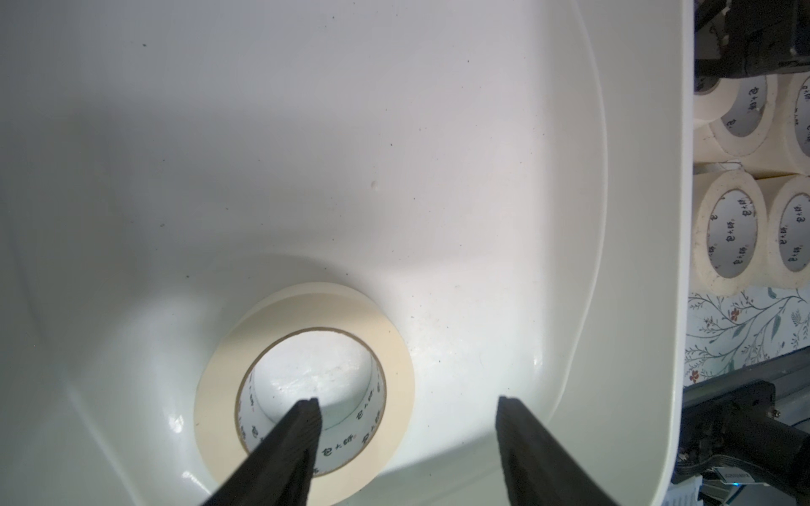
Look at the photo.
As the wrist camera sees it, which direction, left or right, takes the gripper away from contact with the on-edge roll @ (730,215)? left
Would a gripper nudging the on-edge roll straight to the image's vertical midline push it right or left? left
